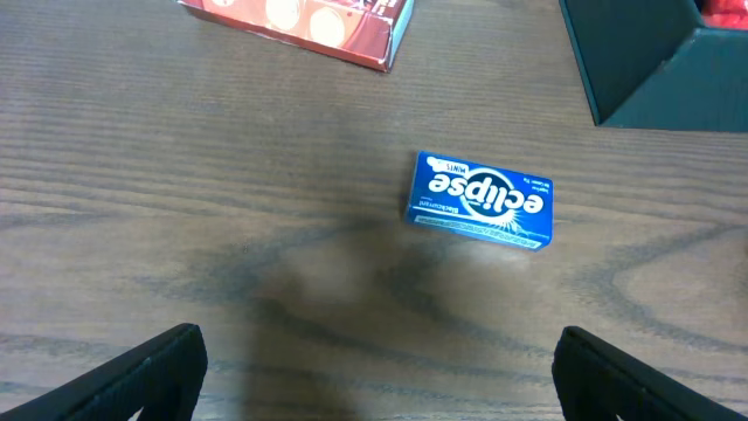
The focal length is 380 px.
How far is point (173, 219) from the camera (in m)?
0.204
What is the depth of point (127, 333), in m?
0.180
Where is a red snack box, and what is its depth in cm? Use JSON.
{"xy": [352, 29], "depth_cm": 22.7}
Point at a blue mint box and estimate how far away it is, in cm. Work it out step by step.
Pixel: (484, 202)
Opposite edges: (412, 186), (551, 216)
Apparent size = sqrt((551 - 412)^2 + (216 - 186)^2) = 142 px
Physical size ≈ 7.5 cm
Depth = focal length * physical size / apparent size = 380 * 7.5 / 142 = 20.1 cm
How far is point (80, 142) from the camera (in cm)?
21.8
